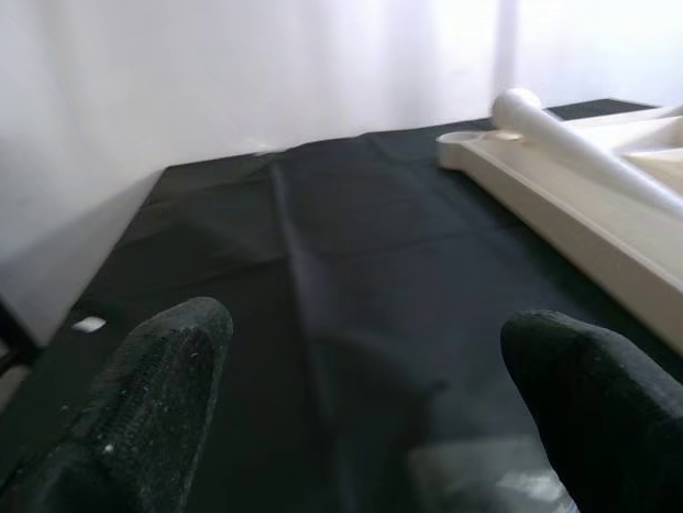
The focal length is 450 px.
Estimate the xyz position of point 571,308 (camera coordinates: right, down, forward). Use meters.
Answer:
(0.151, 0.034, 0.293)

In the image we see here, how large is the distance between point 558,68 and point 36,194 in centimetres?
94.9

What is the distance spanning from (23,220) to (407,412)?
2.707 feet

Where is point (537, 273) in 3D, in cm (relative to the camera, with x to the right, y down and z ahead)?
(14.7, 1.3, 33.5)

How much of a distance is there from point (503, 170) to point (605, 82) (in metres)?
0.571

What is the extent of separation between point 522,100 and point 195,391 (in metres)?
0.535

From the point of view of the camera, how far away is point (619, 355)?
7.1cm

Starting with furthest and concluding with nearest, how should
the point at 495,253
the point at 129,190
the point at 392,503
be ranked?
the point at 129,190 > the point at 495,253 > the point at 392,503

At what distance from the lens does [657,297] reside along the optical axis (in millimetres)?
268

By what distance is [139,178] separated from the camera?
2.505 ft

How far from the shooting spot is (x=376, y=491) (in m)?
0.186

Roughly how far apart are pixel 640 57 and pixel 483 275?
0.778m

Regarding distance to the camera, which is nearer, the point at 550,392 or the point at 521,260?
the point at 550,392

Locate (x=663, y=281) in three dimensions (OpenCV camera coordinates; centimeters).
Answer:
(19.2, 1.5, 26.5)

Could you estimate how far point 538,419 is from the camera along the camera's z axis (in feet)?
0.288

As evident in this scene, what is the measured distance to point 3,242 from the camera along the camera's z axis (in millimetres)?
791

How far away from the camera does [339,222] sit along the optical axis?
0.438 m

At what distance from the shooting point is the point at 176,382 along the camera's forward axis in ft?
0.231

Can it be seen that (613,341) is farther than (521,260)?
No

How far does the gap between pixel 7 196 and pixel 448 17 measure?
0.801 m

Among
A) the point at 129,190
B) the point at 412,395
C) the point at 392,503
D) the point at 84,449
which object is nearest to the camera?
the point at 84,449

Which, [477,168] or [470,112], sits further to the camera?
[470,112]

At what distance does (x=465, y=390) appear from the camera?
0.768 ft
